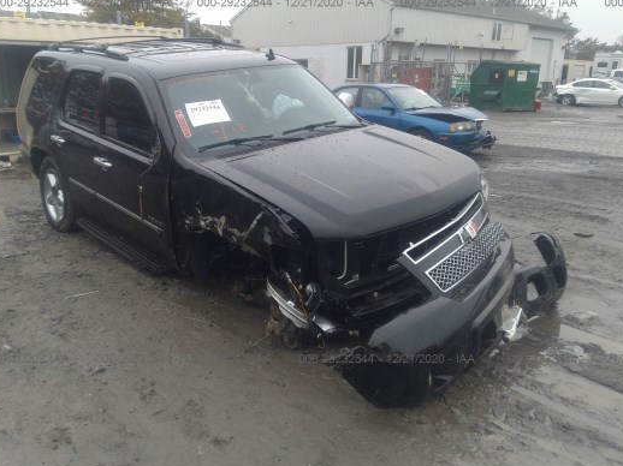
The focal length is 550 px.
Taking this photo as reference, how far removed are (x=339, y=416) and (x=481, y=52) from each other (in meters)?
37.4

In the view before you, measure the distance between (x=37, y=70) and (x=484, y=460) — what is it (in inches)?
227

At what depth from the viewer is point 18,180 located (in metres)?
9.04

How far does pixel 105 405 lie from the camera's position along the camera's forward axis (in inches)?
127

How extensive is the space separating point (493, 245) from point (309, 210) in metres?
1.32

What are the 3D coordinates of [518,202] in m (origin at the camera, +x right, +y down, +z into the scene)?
(2.86, -0.43, 7.68)

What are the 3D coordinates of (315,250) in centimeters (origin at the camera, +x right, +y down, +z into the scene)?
(2, 10, 306)

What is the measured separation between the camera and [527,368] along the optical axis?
3603 mm

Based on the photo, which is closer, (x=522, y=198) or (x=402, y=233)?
(x=402, y=233)

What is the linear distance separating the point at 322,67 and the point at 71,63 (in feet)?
94.8

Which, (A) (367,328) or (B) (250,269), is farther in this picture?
(B) (250,269)

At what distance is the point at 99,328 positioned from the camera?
4.09 metres

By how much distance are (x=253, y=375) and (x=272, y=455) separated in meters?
0.72

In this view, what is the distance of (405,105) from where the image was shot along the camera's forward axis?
445 inches

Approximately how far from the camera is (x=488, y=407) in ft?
10.6

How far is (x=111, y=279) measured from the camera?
4.95 m

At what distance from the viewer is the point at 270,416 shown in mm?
3148

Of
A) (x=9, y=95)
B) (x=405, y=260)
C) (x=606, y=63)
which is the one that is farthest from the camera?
(x=606, y=63)

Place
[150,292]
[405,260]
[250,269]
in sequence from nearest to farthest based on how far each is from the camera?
[405,260]
[250,269]
[150,292]

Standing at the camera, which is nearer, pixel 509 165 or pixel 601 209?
pixel 601 209

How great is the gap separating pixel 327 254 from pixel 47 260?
141 inches

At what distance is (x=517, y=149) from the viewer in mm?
13064

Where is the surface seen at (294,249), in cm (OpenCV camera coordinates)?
(-10, 9, 311)
